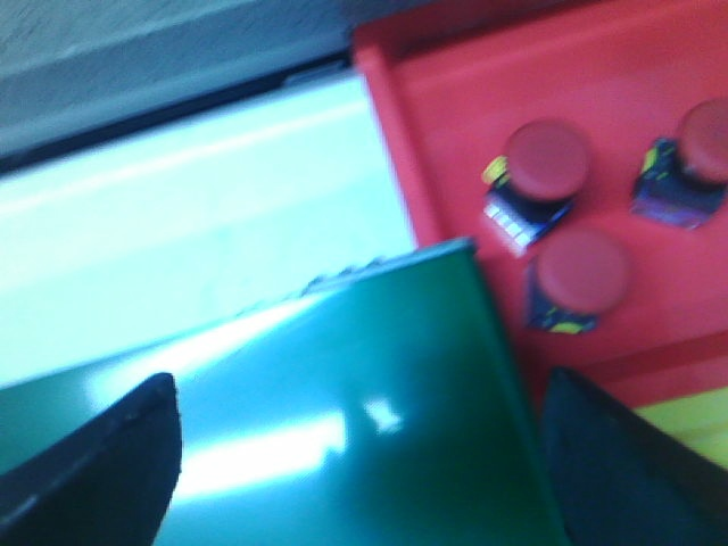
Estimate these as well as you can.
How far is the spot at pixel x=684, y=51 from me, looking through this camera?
0.325 m.
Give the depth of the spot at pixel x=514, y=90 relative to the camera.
0.333 m.
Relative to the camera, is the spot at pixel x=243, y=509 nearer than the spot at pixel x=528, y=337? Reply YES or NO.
YES.
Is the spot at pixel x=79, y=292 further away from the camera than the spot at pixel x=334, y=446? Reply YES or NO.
YES.
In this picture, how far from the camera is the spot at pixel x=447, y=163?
0.327 m.
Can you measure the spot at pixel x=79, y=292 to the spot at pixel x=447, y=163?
0.233 m.
